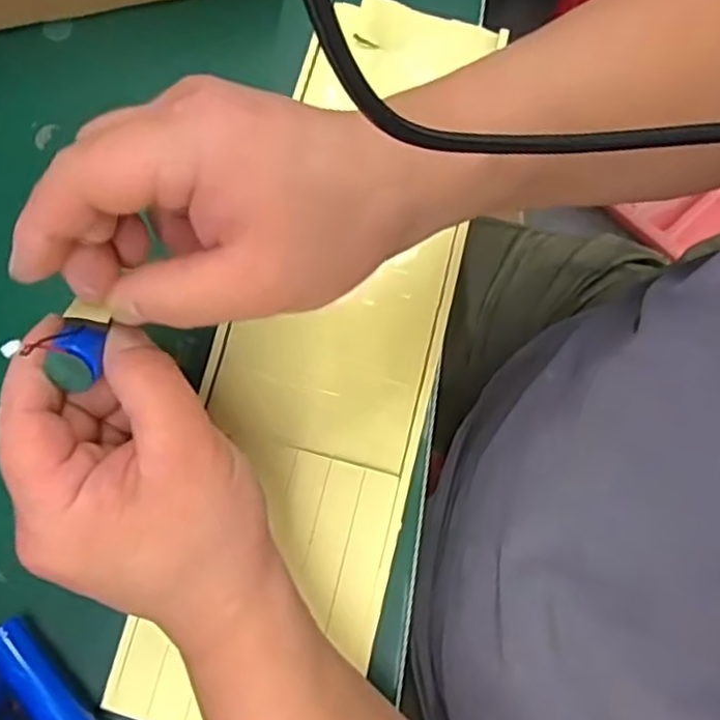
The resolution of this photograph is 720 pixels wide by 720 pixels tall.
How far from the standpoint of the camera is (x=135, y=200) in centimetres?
19.3

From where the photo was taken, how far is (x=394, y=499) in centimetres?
31.1

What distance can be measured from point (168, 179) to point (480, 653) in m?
0.247

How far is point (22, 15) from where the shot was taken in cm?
35.7

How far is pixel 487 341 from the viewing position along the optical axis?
0.538 m

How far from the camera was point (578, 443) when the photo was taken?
12.31 inches

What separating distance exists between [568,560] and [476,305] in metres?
0.262

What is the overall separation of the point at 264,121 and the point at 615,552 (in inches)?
7.86

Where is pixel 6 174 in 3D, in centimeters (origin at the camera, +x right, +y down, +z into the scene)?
(-18.0, -9.5, 33.9)

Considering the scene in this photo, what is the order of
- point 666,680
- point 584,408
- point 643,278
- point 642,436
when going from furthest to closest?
1. point 643,278
2. point 584,408
3. point 642,436
4. point 666,680

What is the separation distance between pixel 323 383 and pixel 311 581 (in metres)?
0.086

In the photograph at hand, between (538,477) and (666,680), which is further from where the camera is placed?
(538,477)

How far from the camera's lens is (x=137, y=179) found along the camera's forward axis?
0.622ft

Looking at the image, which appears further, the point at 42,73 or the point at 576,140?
the point at 42,73

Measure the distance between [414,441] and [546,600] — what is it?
0.081 meters

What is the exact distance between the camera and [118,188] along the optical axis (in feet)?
0.623

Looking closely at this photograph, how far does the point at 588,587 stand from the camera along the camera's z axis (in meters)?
0.280

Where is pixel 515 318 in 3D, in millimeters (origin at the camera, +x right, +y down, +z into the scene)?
(111, -31, 532)

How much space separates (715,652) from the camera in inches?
9.15

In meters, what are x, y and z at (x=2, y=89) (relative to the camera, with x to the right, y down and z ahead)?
(-0.190, -0.144, 0.351)

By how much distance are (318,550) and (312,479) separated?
0.030m

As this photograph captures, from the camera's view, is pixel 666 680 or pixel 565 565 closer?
pixel 666 680

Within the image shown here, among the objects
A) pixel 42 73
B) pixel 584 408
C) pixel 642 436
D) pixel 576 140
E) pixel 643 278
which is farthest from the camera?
pixel 643 278
